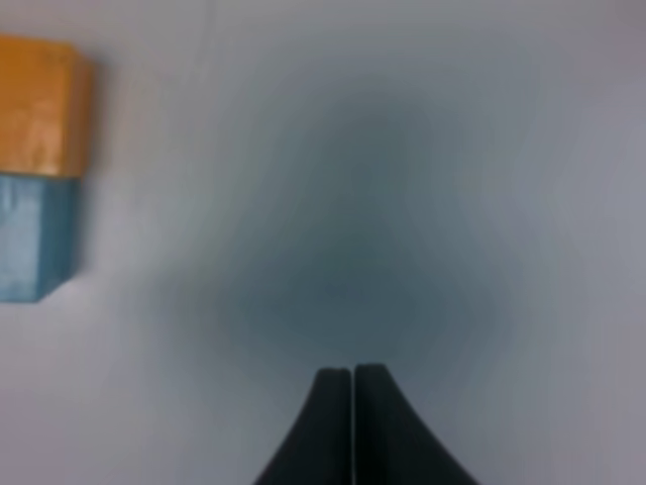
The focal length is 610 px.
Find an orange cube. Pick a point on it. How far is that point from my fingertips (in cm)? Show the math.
Where the fingertips would meet: at (337, 396), depth ≈ 12.0 cm
Orange cube: at (39, 106), depth ≈ 18.8 cm
Ahead = object depth - fingertip depth = 18.8 - 12.0 = 6.8 cm
Right of the fingertips ≈ -8.9 cm
Down from the fingertips ≈ -7.1 cm
Straight-line distance = √(ahead² + right² + down²) = √(6.8² + (-8.9)² + (-7.1)²) = 13.3 cm
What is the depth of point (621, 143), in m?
0.259
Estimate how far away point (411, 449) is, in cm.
8.6
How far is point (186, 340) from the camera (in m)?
0.236
